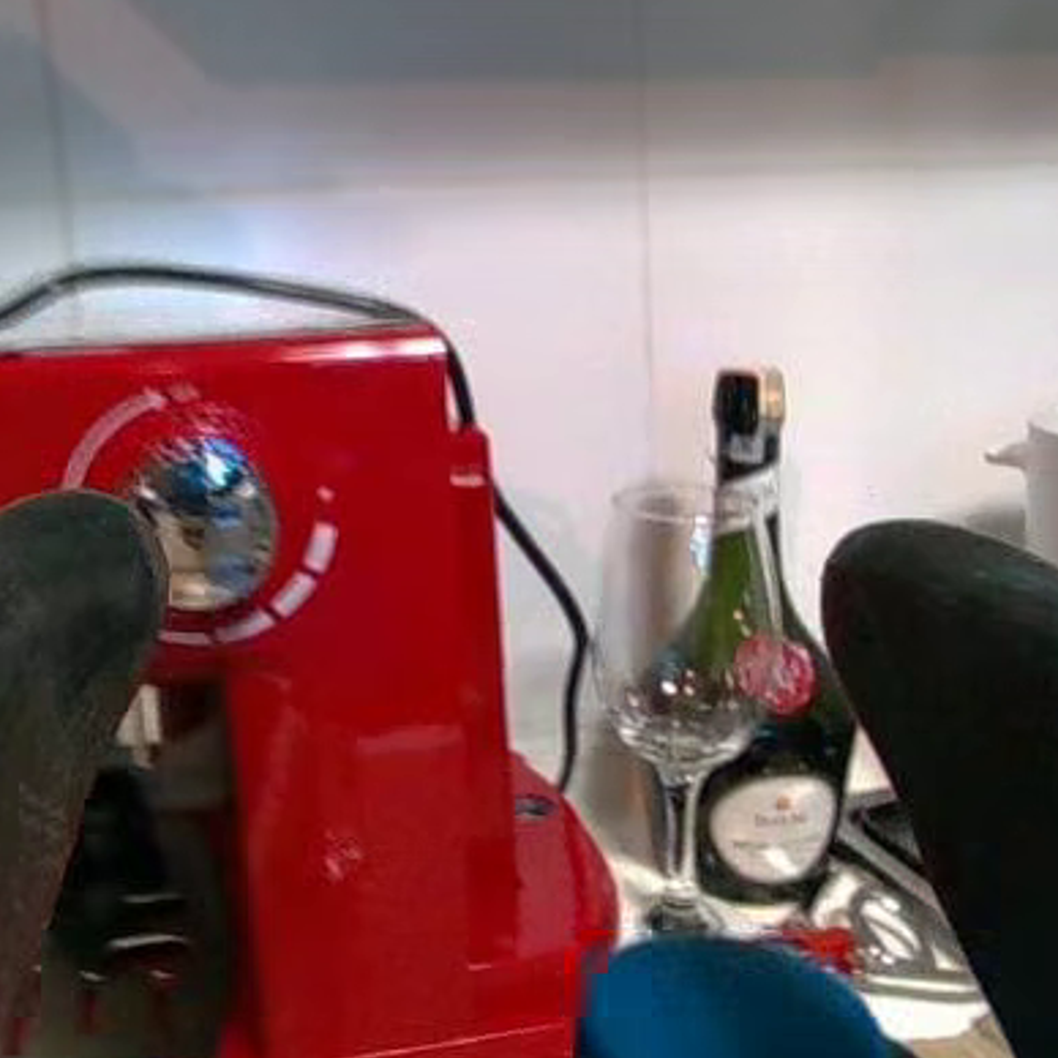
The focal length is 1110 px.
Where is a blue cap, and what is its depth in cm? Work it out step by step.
Location: (702, 1021)
Opposite edges: (584, 1021), (873, 1021)
Apparent size = 873 - 584 = 289 px
Physical size ~ 2.8 cm
Depth = focal length * physical size / apparent size = 1110 * 2.8 / 289 = 10.8 cm
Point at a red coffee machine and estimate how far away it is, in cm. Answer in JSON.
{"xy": [369, 914], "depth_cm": 34.8}
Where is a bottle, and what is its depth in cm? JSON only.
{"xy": [767, 805], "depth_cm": 48.7}
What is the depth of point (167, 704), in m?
0.398
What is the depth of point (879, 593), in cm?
9.3
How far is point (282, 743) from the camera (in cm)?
33.7
